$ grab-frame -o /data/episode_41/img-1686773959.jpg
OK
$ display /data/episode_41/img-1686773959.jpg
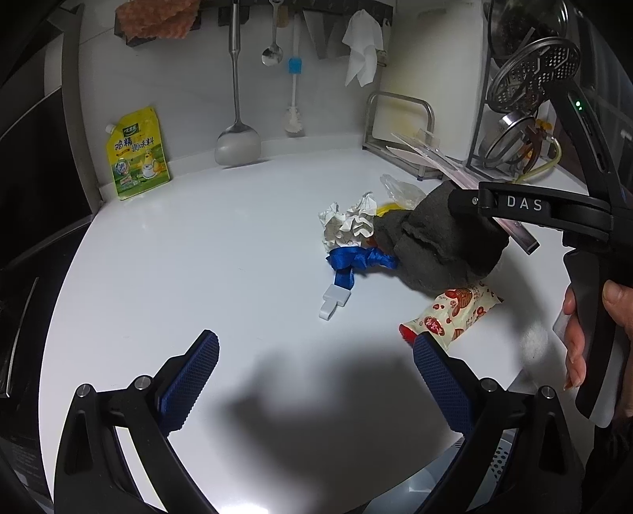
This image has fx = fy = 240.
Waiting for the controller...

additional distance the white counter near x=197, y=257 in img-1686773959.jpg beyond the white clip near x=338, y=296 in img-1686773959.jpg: 0.038 m
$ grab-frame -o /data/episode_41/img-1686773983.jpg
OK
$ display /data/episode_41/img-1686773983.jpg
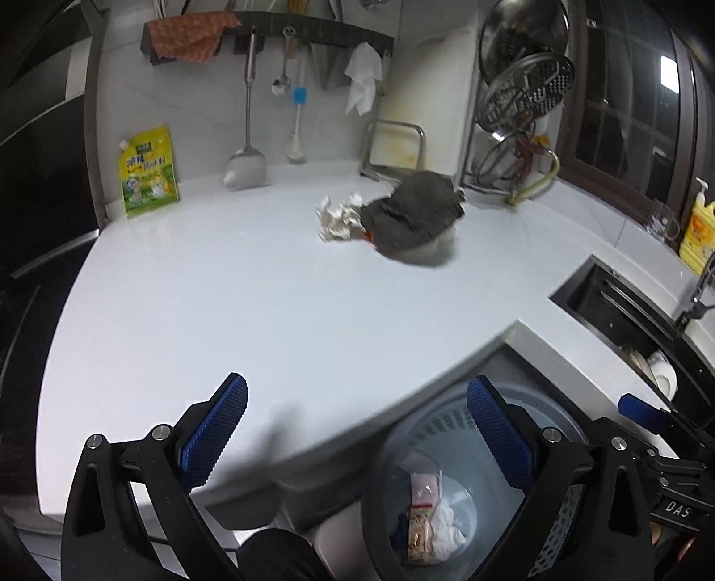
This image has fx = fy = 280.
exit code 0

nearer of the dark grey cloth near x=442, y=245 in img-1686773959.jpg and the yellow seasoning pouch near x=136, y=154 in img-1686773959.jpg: The dark grey cloth
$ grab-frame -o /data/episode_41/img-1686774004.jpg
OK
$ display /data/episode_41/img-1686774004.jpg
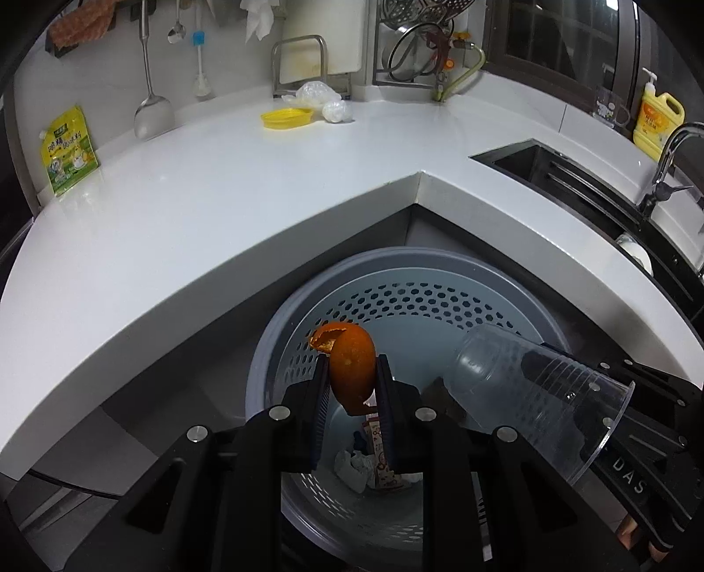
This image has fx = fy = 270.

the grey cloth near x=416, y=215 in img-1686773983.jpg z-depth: 0.297 m
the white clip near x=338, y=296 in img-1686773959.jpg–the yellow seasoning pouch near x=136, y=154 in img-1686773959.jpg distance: 0.483 m
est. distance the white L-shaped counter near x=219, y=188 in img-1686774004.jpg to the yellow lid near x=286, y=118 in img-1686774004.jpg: 0.188 m
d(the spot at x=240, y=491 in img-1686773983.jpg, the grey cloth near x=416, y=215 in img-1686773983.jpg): 0.307 m
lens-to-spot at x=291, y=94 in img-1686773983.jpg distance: 0.485 m
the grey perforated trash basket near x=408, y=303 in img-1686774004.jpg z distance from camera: 0.290 m
